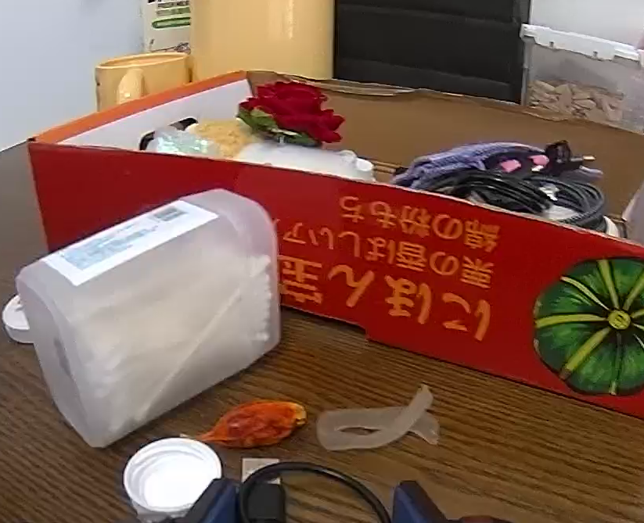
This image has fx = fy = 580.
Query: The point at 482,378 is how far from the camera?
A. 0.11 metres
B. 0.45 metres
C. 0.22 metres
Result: C
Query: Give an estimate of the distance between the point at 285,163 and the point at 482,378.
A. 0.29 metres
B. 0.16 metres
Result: B
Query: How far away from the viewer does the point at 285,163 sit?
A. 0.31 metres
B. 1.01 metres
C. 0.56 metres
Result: A
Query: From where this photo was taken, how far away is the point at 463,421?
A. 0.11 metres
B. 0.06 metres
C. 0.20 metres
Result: C
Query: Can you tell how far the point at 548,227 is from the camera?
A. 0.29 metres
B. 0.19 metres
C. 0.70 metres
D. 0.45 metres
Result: B
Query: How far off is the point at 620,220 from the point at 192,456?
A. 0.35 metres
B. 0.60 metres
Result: A
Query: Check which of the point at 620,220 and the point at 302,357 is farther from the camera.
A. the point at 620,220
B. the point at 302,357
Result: A
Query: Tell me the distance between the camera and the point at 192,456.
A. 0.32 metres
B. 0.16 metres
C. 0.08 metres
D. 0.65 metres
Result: B
